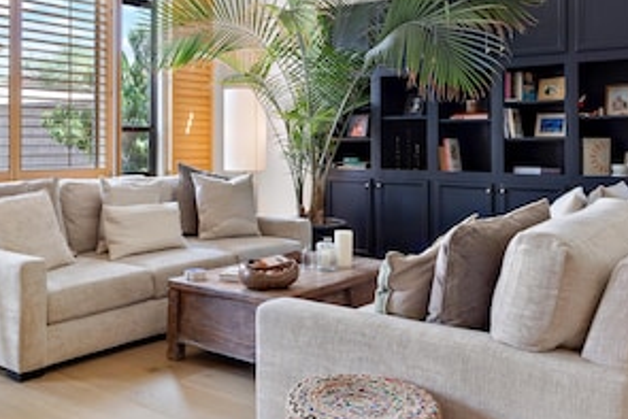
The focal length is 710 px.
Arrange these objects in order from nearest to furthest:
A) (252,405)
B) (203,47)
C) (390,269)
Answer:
(390,269) → (252,405) → (203,47)

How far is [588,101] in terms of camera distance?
5239mm

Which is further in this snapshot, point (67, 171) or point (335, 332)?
point (67, 171)

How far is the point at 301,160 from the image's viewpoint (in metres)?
5.45

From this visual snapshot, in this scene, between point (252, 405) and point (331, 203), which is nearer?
point (252, 405)

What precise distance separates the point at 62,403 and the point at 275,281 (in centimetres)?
104

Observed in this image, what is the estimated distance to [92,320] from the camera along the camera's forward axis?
3395mm

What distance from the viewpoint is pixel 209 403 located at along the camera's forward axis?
117 inches

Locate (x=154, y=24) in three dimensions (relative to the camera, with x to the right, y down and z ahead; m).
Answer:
(-1.38, -1.60, 5.91)

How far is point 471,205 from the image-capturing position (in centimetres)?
545

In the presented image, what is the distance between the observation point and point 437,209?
5.58 metres

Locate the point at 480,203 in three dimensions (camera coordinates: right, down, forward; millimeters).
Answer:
(1198, -62, 5419)

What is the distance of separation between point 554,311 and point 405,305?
0.47 metres

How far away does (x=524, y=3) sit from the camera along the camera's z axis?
491 cm

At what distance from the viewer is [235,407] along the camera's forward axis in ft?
9.62

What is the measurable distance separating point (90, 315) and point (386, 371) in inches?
71.4

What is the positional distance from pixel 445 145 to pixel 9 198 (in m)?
3.36

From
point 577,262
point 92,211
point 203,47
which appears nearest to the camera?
point 577,262

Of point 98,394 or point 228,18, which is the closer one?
point 98,394

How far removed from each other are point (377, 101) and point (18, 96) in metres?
2.78

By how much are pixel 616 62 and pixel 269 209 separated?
3078mm

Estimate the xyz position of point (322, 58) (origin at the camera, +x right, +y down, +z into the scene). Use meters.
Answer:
(0.05, -1.11, 5.17)

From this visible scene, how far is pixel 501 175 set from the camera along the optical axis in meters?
5.31
